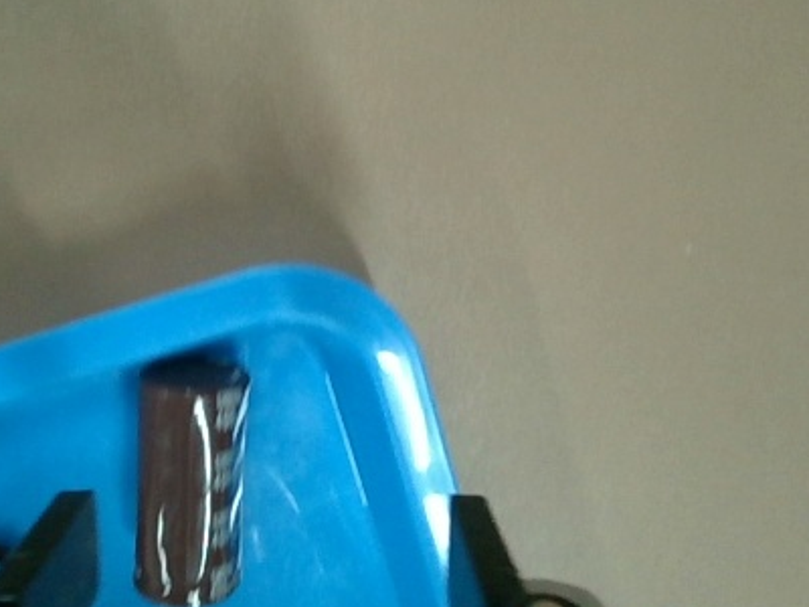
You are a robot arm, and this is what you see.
How far do I need to slide sideways to line up with the electrolytic capacitor? Answer in m. Tell me briefly. -> It's 0.022m to the left.
To aim straight at the electrolytic capacitor, how far up or down in the tool frame should the gripper travel? Answer in m. Tell me briefly. -> Looks like 0.002m up.
Ignoring left-right and up-down, how far ahead of the fingers along the tool axis is the electrolytic capacitor? Answer in m. Tell me briefly. -> 0.034m along the approach axis.
